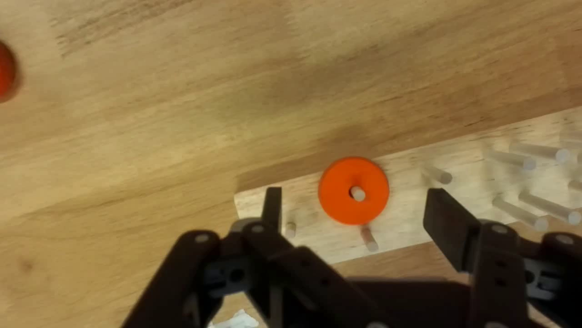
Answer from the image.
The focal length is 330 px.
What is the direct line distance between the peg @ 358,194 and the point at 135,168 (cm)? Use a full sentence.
The distance of the peg @ 358,194 from the point at 135,168 is about 13.2 centimetres.

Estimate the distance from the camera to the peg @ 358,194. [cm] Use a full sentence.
The distance between the lens and the peg @ 358,194 is 17.8 centimetres.

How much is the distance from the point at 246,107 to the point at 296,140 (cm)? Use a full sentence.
The point at 246,107 and the point at 296,140 sit about 3.4 centimetres from each other.

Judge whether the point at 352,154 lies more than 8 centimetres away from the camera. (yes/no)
Yes

